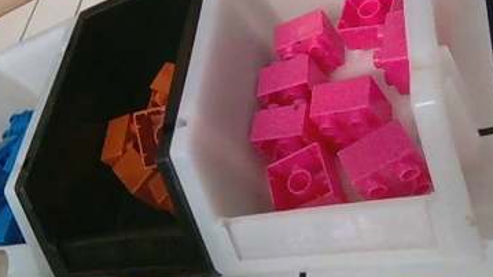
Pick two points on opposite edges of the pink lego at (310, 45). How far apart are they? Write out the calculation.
True size: about 3.6 cm
Opposite edges: (280, 58), (338, 35)
Size in pixels = sqrt((338 - 280)^2 + (58 - 35)^2) = 62 px
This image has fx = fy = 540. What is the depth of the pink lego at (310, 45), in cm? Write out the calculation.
Distance from the camera = focal length * true size / size in pixels = 540 * 3.6 / 62 = 31.4 cm
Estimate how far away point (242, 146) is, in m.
0.285
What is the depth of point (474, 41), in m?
0.278
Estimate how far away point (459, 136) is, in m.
0.207
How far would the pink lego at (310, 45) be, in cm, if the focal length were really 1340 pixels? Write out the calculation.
Distance from the camera = focal length * true size / size in pixels = 1340 * 3.6 / 62 = 77.8 cm
